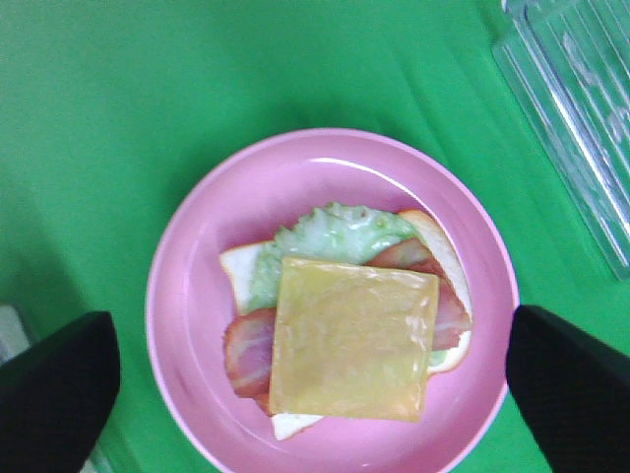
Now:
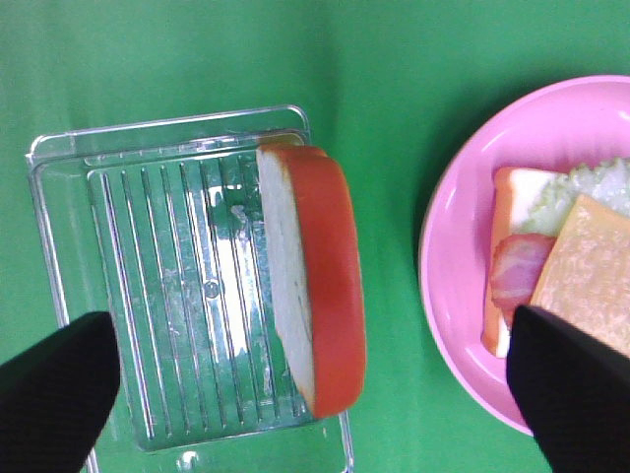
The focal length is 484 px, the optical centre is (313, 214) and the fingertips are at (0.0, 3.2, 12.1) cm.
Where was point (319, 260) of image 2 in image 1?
out of view
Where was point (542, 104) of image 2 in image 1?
[240, 176]
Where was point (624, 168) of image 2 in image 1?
[325, 215]
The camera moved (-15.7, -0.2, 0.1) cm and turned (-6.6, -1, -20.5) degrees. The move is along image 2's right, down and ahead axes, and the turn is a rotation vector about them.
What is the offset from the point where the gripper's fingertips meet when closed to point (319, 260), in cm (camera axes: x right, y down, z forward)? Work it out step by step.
Match in image 1: out of view, so can't triangulate
Estimated depth ≈ 15.4 cm
Right of the camera = (x − centre x) × depth / focal length = (319 − 313) × 15.4 / 484 = 0.2 cm
Down from the camera = (y − centre y) × depth / focal length = (260 − 214) × 15.4 / 484 = 1.5 cm
Offset = (right, down, depth) − fingertips = (0.2, 1.5, 15.4) − (0.0, 3.2, 12.1) = (0.2, -1.7, 3.3) cm
Would closing now pinch that exact spot? no
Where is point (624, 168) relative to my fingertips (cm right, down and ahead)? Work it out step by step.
Match in image 1: (325, 215)
Lens distortion: small
Without the rotation = (325, 215) rotated by (6.6, 1, 20.5) degrees = (342, 166)
Parallax in x = 342 − 624 = -282 px
Pixels from centre = 342 − 313 = 29 px
Depth = (focal length × move right − pixels from centre × move ahead) / parallax = (484 × (-15.7) − 29 × 0.1) / (-282) = (-7598.8 − 2.9) / (-282) = -7601.7 / (-282) = 27.0 cm
Right of the camera ≈ 17.1 cm
Down from the camera ≈ -2.5 cm
Offset = (right, down, depth) − fingertips = (17.1, -2.5, 27.0) − (0.0, 3.2, 12.1) = (17.1, -5.7, 14.9) cm
Would closing now pinch that exact spot? no
